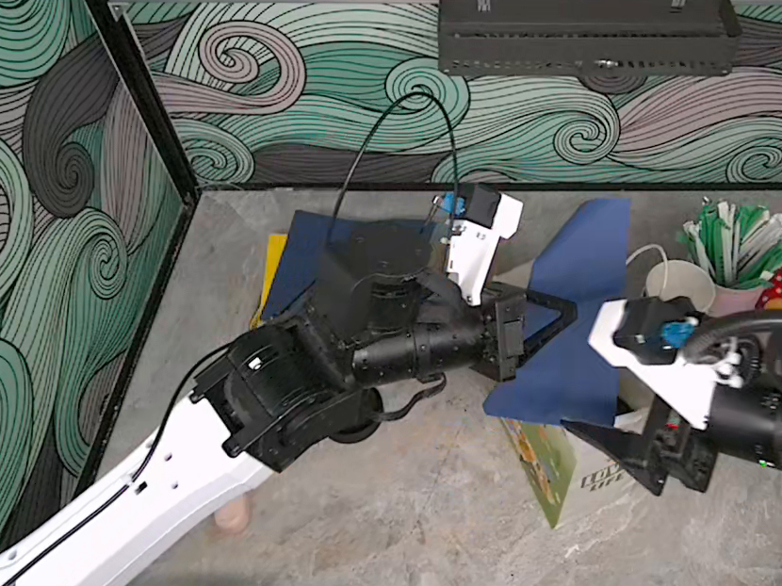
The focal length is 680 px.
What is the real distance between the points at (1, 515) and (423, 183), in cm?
77.9
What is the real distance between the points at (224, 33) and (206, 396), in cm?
76.7
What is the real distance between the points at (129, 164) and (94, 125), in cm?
10.8
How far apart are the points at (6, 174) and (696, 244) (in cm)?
85.8
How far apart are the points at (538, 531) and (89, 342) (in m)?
0.677
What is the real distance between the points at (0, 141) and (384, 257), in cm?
63.5
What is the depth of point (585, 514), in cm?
85.6
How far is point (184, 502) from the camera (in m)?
0.415
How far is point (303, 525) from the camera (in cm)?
85.7
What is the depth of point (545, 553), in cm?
83.5
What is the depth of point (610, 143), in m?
1.219
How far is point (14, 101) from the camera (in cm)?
82.3
